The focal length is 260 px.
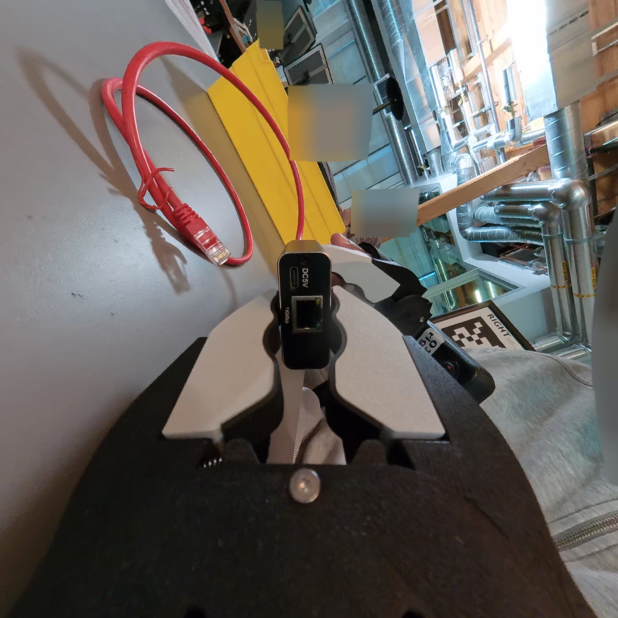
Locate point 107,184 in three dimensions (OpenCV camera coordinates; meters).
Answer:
(-0.100, -0.062, 0.129)

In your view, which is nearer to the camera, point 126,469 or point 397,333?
point 126,469

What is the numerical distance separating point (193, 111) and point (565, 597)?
1.329 feet

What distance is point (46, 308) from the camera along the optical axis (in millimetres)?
83

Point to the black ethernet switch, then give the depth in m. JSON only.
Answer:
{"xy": [305, 309], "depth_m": 0.110}

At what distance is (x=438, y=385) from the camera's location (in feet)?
0.246

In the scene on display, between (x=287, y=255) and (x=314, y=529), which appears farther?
(x=287, y=255)

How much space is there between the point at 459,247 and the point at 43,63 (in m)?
4.870

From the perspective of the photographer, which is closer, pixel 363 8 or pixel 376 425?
pixel 376 425

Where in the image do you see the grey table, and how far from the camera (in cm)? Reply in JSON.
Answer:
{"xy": [67, 267], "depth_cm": 9.4}

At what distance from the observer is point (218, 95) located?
1.234 feet

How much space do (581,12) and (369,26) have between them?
465.5cm

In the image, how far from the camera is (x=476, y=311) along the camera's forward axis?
3.016 feet

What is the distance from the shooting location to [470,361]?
7.69 inches

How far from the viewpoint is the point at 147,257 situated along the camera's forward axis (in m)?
0.133

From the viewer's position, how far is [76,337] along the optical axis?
0.286ft

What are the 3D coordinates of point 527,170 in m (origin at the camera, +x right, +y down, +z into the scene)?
(2.144, -1.362, 2.549)

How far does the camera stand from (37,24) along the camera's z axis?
12.9cm

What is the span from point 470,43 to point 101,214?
5279mm
